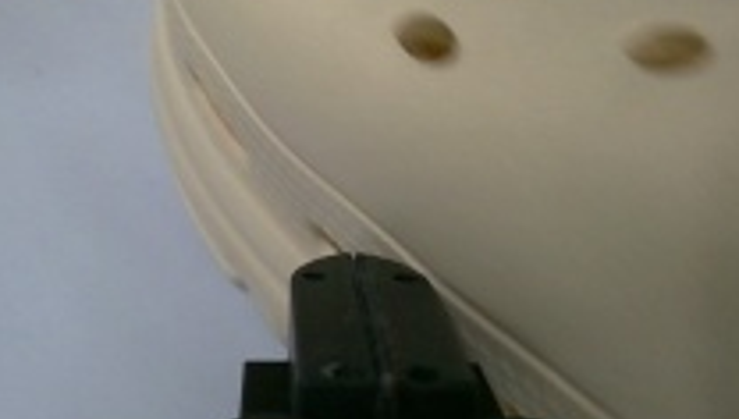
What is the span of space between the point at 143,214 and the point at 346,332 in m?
0.086

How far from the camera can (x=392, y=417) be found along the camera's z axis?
7.7 cm

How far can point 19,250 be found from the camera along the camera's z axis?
15.1 centimetres

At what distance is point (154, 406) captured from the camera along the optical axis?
13.6 centimetres

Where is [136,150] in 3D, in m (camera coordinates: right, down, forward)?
(-0.052, -0.013, 0.167)

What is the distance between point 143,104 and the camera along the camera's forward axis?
17.4cm

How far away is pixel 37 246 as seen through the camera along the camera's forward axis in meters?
0.152

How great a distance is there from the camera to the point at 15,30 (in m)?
0.185

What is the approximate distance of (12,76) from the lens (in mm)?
177

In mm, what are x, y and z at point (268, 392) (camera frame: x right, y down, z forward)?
(-12, 21, 86)

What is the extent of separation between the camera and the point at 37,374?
137mm

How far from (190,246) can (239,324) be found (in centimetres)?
2.2

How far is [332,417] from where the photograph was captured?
0.076 metres

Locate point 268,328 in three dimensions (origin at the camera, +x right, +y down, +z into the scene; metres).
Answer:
(-0.019, 0.022, 0.139)
